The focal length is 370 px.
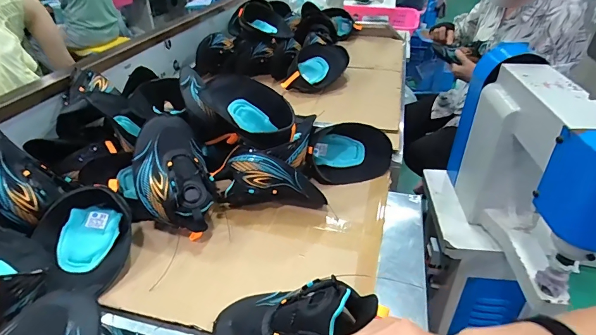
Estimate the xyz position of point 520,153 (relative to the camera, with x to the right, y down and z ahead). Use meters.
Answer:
(0.426, -0.027, 0.706)

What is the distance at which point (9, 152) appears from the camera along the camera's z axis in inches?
22.42

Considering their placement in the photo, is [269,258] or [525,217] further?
[525,217]

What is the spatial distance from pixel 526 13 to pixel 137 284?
138.1 centimetres

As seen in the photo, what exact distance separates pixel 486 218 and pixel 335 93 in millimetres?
521

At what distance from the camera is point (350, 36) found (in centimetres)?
156.2

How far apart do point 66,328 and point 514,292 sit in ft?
2.804

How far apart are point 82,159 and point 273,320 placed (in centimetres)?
46.8

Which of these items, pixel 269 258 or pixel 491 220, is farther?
pixel 491 220

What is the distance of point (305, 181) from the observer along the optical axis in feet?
2.046

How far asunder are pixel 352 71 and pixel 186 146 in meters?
0.771

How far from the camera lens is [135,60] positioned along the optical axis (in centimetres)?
96.3

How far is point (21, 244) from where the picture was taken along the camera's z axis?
20.02 inches

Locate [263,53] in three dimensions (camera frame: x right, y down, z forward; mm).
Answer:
(-108, -358, 1155)

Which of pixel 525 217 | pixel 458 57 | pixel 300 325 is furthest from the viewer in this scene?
pixel 458 57

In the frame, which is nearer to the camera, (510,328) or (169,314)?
(510,328)

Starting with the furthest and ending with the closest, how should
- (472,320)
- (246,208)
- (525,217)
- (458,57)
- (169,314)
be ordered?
(458,57)
(472,320)
(525,217)
(246,208)
(169,314)

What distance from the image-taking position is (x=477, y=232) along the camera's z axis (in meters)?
0.794

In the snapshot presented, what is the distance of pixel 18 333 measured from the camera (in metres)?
0.354

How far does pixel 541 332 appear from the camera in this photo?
0.310 meters

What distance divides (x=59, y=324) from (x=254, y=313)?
0.205 meters

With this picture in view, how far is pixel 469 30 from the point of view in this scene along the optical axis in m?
1.510

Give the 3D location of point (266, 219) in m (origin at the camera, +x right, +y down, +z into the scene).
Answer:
(-0.054, 0.089, 0.638)
